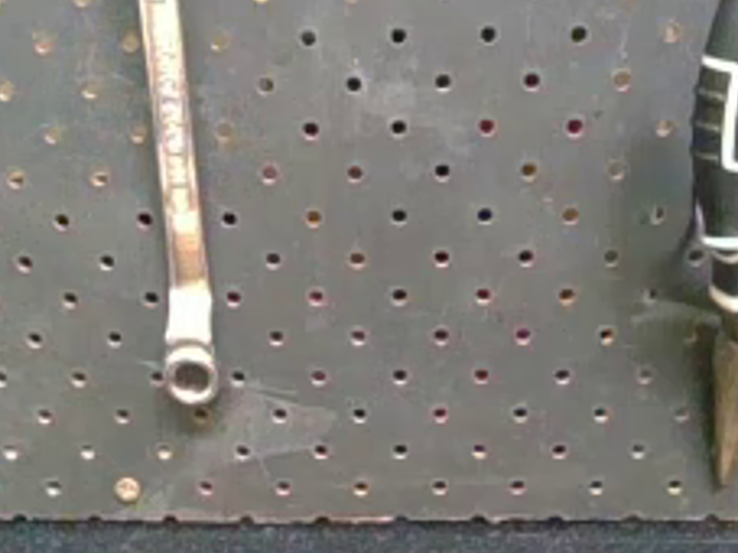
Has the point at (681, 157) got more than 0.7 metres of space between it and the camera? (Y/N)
N

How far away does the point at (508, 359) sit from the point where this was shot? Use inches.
13.4 inches

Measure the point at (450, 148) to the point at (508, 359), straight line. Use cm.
7.1 centimetres

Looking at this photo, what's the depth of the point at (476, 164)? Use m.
0.323 metres

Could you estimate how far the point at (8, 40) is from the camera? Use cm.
31.5 centimetres

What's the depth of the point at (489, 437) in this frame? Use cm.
34.7 centimetres

